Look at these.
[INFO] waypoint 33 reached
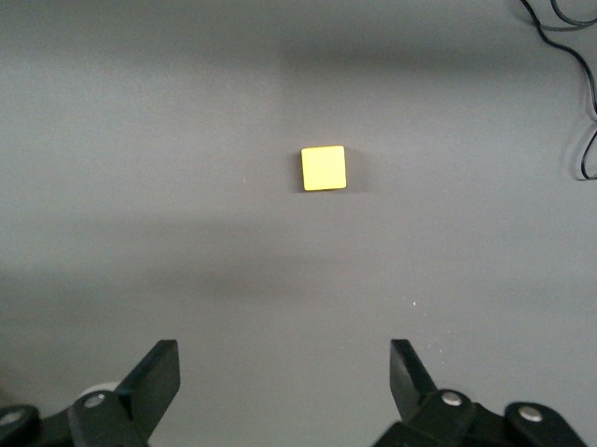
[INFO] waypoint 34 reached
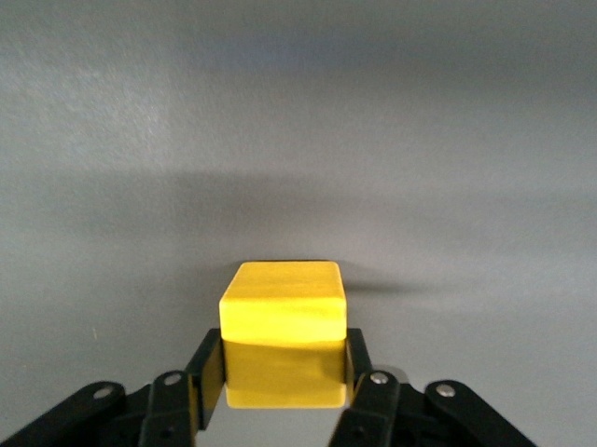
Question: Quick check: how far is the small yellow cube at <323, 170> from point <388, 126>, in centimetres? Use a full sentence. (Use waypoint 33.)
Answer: The real-world distance between the small yellow cube at <323, 170> and point <388, 126> is approximately 11.0 cm.

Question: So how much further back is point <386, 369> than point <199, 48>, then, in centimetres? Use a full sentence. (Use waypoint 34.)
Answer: Relative to the camera, point <386, 369> is deeper than point <199, 48> by 3.7 cm.

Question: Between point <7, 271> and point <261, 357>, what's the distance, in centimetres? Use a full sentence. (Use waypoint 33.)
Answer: distance from point <7, 271> to point <261, 357> is roughly 40.5 cm

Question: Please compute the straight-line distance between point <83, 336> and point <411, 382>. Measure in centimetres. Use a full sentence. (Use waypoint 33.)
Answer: A straight line from point <83, 336> to point <411, 382> would be 59.2 cm long.

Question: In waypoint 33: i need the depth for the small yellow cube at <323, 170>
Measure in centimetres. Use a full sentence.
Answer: The camera sees the small yellow cube at <323, 170> at a depth of 43.2 cm.

